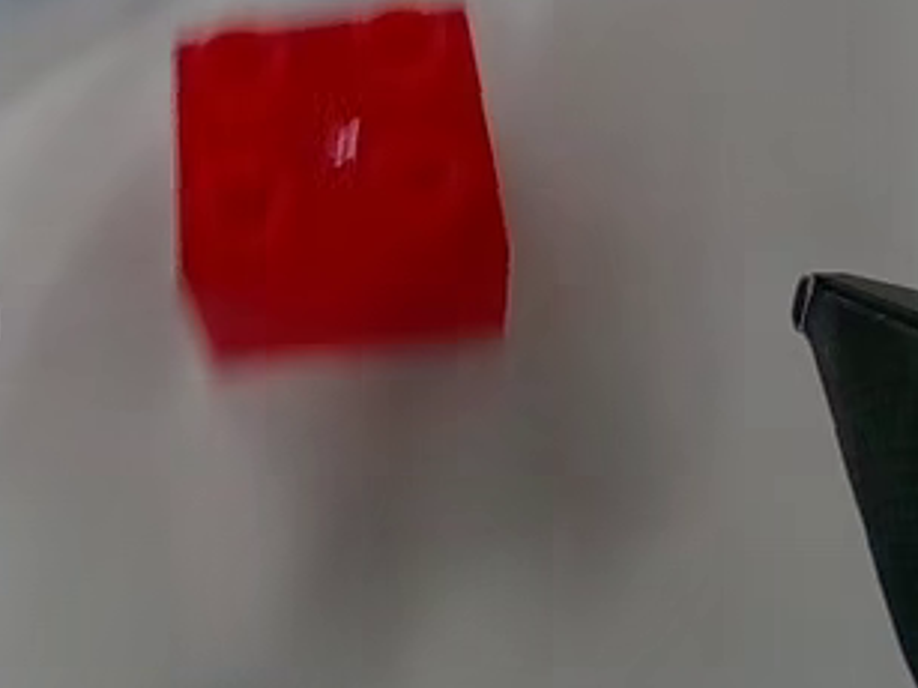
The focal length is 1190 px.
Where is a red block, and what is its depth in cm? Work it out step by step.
Location: (342, 174)
Opposite edges: (320, 21), (352, 351)
Span in pixels = sqrt((352 - 320)**2 + (351 - 21)**2) = 332 px
Real span ~ 3.6 cm
Distance = focal length * real span / span in pixels = 1190 * 3.6 / 332 = 12.9 cm
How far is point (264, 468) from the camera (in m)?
0.129
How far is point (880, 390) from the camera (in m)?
0.091
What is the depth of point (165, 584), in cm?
12.2
